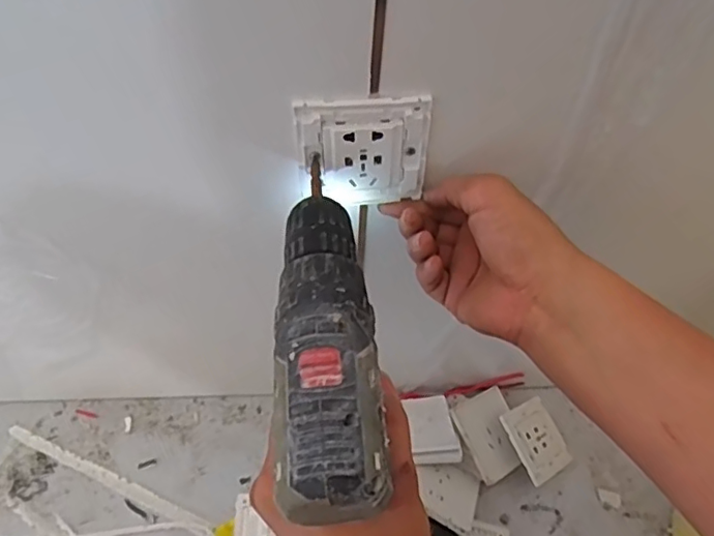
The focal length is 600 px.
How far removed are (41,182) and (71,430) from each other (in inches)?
15.59

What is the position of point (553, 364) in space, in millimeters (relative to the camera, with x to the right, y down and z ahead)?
(107, 53, 325)

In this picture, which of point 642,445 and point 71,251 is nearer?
point 642,445

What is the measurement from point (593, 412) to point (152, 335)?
42.1 centimetres

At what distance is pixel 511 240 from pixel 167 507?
50.6cm

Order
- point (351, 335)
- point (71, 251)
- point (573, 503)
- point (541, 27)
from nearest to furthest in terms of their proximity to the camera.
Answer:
1. point (351, 335)
2. point (541, 27)
3. point (71, 251)
4. point (573, 503)

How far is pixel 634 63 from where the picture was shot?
335mm

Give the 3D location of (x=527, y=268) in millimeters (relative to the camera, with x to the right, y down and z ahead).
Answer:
(94, 0, 330)

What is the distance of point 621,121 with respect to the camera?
0.37m

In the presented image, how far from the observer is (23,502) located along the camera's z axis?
0.64 m

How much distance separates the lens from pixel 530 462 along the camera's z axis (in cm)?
64.8

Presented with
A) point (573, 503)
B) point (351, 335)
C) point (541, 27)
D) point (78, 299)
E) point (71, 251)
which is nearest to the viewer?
point (351, 335)

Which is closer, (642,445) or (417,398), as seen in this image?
(642,445)

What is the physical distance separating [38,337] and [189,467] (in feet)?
0.72

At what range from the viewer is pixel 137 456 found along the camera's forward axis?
2.208 ft

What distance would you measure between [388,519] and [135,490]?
1.528 ft

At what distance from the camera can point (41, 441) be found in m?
0.67

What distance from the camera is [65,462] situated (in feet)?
2.18

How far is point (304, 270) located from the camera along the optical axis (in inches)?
11.82

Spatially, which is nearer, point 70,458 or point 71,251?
point 71,251

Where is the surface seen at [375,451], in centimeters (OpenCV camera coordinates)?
(0.8, 7.7, 25.2)

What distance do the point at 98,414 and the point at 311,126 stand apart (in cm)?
51.0

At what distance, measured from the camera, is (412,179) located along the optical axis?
398 mm
